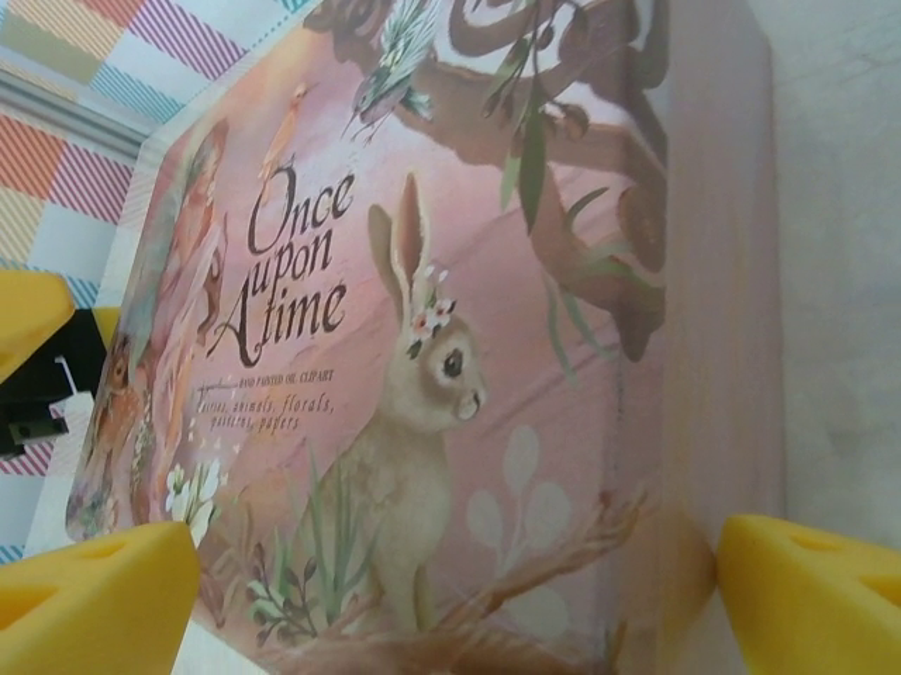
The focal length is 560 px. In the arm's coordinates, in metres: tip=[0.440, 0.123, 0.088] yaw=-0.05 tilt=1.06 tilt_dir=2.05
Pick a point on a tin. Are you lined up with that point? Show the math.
Tin: pixel (424, 283)
Spot straight below the gripper: (452, 547)
Gap right in the picture: about 0.001 m
Gap up in the picture: about 0.047 m
Picture right, in the arm's axes = (cos(yaw), sin(yaw)) = (cos(-0.05), sin(-0.05)) = (0.999, -0.050)
Picture up, in the arm's axes = (-sin(yaw), cos(yaw)) = (0.050, 0.999)
Move = gap right * picture right + gap up * picture up = 0.001 * (0.999, -0.050) + 0.047 * (0.050, 0.999) = (0.003, 0.047) m
New position = tip + move = (0.440, 0.123) + (0.003, 0.047) = (0.443, 0.170) m
Distance to move = sqrt(0.003^2 + 0.047^2) = 0.047 m
Lined up (within 0.02 m)? 0.047 >= 0.02, so no
